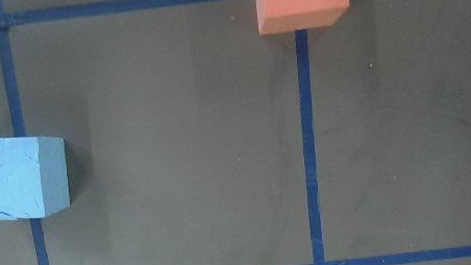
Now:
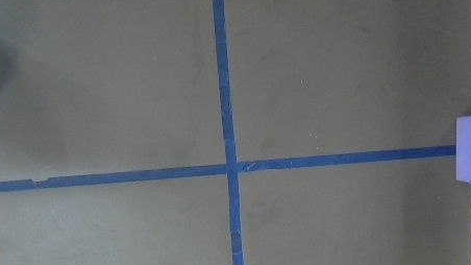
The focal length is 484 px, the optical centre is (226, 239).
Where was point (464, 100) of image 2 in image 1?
out of view
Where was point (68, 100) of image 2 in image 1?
[146, 205]
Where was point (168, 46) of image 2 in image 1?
[252, 146]
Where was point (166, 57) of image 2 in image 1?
[249, 158]
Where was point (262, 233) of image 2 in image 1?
out of view
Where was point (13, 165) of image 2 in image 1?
out of view
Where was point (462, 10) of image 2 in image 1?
out of view
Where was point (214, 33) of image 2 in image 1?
[300, 132]
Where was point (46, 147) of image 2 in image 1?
[123, 254]
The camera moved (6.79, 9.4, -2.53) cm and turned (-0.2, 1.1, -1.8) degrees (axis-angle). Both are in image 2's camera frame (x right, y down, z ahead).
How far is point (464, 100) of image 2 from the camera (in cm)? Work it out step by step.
Match in image 1: out of view, so can't triangulate
Estimated depth ≈ 44.5 cm
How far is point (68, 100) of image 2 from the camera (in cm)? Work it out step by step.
Match in image 1: (146, 205)
Lens distortion: small
Corrected for the turn = (146, 205) rotated by (0.2, -1.1, 1.8) degrees = (138, 201)
Disparity in y = 201 − 100 = 101 px
Pixels from centre = 201 − 239 = -38 px
Depth = (focal length × move down − pixels from centre × move ahead) / disparity = (484 × 9.4 − (-38) × (-2.53)) / 101 = (4549.6 − 96.14) / 101 = 4453.46 / 101 = 44.1 cm
